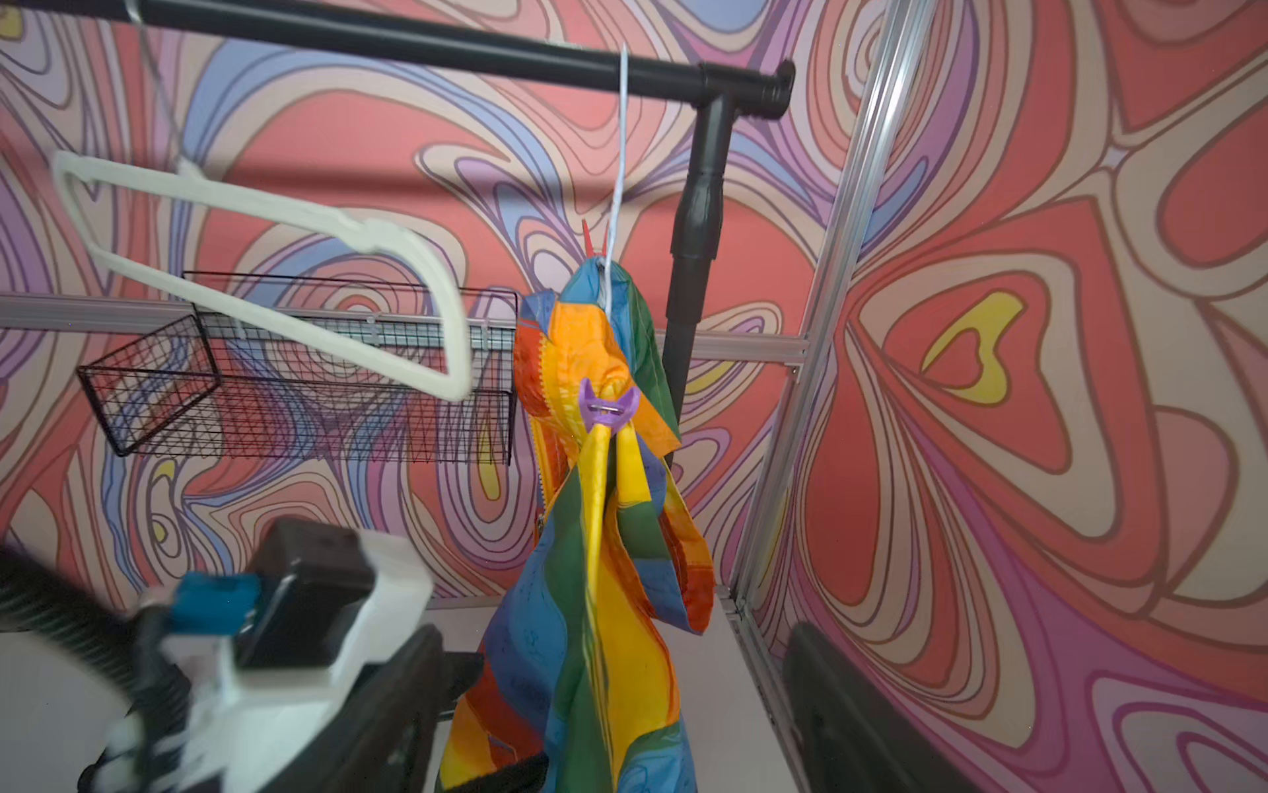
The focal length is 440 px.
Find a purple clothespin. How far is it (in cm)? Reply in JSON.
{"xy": [601, 411], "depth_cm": 21.8}
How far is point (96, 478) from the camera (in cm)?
61.0
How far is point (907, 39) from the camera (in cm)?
49.1
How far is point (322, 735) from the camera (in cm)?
6.4
